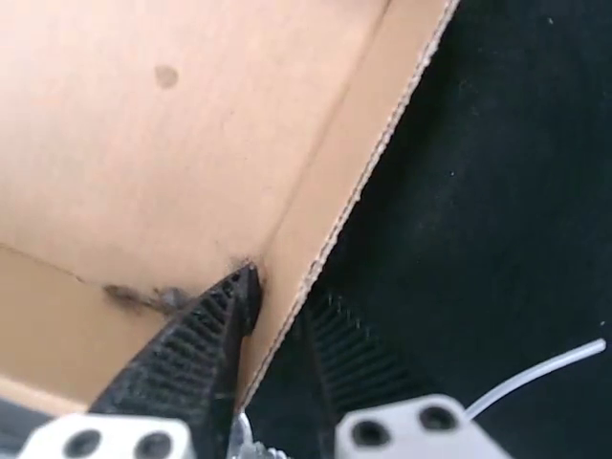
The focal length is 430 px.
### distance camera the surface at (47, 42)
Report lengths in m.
I'd say 0.125 m.

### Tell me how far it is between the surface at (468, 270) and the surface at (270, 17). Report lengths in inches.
Approximately 4.1 in.

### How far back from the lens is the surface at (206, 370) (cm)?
Close to 9.5 cm.

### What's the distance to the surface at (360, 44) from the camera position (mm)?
About 133 mm from the camera.

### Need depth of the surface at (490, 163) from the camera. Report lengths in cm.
Its depth is about 14.5 cm.

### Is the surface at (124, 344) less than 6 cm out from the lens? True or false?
False

